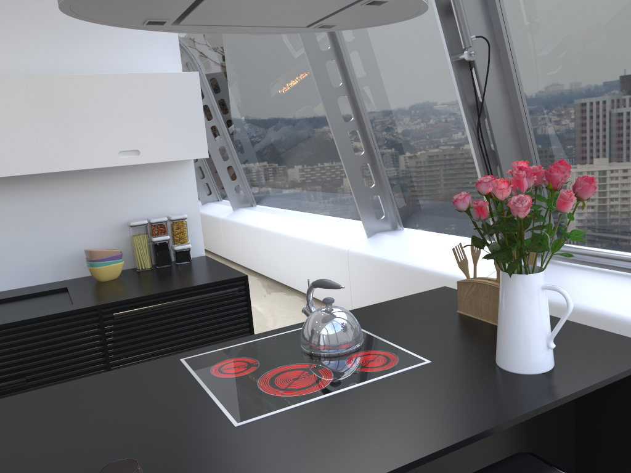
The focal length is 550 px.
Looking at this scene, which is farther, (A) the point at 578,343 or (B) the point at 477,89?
(B) the point at 477,89

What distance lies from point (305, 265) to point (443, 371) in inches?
152

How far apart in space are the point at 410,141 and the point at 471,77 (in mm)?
1077

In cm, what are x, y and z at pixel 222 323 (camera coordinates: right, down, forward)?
(-52, 48, 304)

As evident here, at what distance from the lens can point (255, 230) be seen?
21.5 feet

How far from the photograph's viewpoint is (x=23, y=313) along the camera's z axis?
2.75 metres

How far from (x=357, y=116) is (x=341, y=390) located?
3348 millimetres

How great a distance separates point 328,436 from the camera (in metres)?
1.31

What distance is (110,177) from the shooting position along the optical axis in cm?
344

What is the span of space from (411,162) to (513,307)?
9.32 ft

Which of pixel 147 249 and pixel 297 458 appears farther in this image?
pixel 147 249

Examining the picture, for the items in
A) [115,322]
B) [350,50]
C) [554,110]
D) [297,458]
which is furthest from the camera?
[350,50]

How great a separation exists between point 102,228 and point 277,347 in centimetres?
200

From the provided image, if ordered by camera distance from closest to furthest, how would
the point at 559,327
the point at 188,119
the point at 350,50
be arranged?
the point at 559,327
the point at 188,119
the point at 350,50

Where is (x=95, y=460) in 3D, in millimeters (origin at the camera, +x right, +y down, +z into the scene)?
(-521, 531, 1296)

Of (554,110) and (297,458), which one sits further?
(554,110)

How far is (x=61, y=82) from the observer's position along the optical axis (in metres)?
2.95

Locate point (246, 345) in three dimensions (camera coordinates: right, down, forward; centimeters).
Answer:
(-25, 39, 196)

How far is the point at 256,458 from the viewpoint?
124cm

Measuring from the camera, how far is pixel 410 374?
5.29 ft

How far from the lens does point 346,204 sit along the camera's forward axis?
548 centimetres

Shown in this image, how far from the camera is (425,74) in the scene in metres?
3.70

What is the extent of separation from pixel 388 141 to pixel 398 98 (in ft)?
1.42
